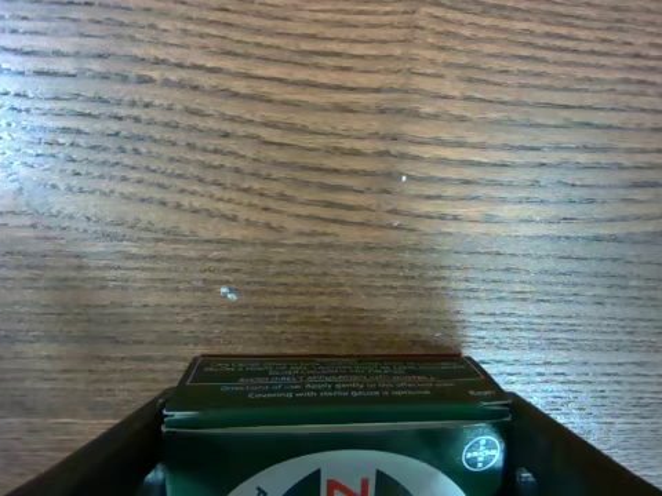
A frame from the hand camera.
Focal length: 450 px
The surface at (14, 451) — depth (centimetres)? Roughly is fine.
~10 cm.
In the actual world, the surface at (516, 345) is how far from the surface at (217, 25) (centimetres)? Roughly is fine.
~9 cm.
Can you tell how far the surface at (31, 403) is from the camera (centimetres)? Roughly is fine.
~10 cm.
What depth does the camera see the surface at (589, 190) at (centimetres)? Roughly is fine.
~10 cm.
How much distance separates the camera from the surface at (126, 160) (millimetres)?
~89 mm.
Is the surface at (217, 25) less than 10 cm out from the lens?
Yes.
